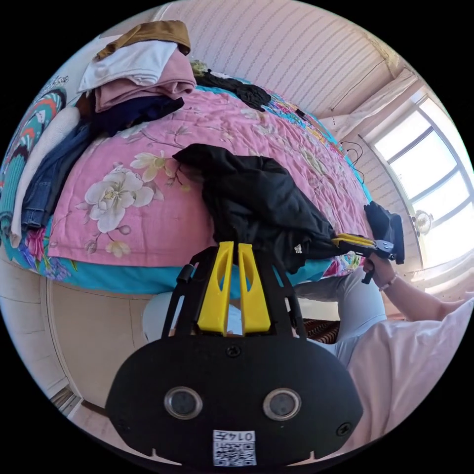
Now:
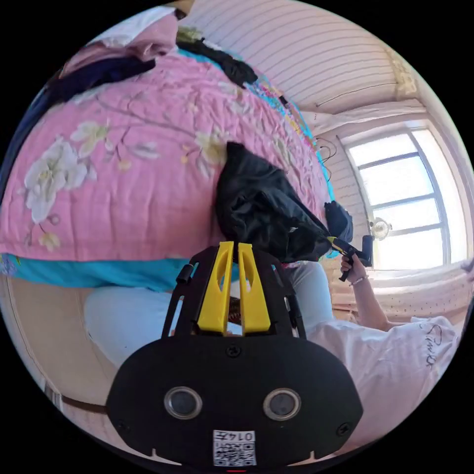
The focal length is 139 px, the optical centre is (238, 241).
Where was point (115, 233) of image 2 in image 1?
[183, 242]
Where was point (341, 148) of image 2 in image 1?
[366, 147]
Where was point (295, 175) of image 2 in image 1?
[329, 183]
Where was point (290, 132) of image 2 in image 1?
[315, 143]
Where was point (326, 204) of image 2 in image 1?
[365, 207]
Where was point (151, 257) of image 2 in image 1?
hidden
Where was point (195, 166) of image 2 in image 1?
hidden
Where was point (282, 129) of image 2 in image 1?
[307, 141]
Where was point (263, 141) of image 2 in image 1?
[293, 156]
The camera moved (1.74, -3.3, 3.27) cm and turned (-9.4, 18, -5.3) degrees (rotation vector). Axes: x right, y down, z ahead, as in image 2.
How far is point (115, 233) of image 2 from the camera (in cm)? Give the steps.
Same point in image 1: (183, 242)
Lens distortion: too large to triangulate
Estimated depth ~ 15.4 cm
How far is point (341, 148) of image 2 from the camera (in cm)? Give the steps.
Same point in image 1: (366, 147)
Lens distortion: too large to triangulate
Estimated depth ~ 158.3 cm
